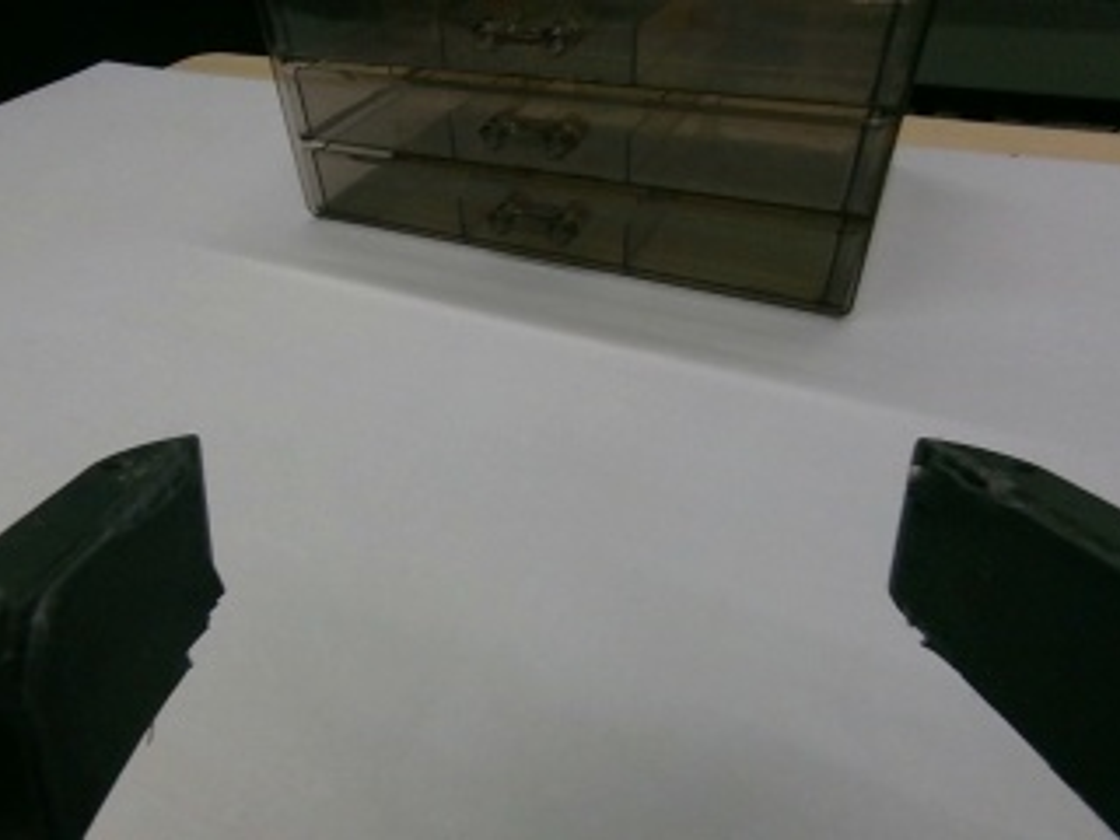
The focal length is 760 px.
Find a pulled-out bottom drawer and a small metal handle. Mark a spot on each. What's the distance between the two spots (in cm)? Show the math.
Pulled-out bottom drawer: pixel (743, 250), depth ≈ 26.3 cm
Small metal handle: pixel (558, 218), depth ≈ 29.0 cm
Gap in the image plane ≈ 6.4 cm
Depth gap = 29.0 − 26.3 = 2.7 cm
Straight-line distance = √(gap in the image plane² + depth gap²) = √(6.4² + 2.7²) = 6.9 cm
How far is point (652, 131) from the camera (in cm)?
25.2
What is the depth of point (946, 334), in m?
0.250
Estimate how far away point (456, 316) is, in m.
0.284
